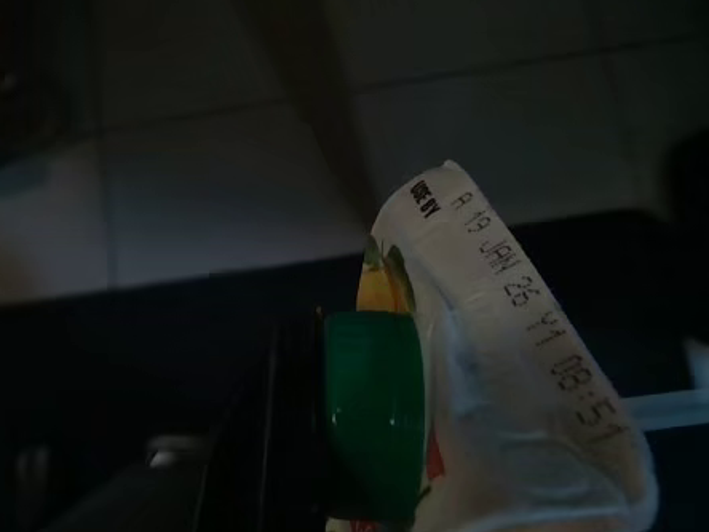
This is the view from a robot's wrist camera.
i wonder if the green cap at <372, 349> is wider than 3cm no
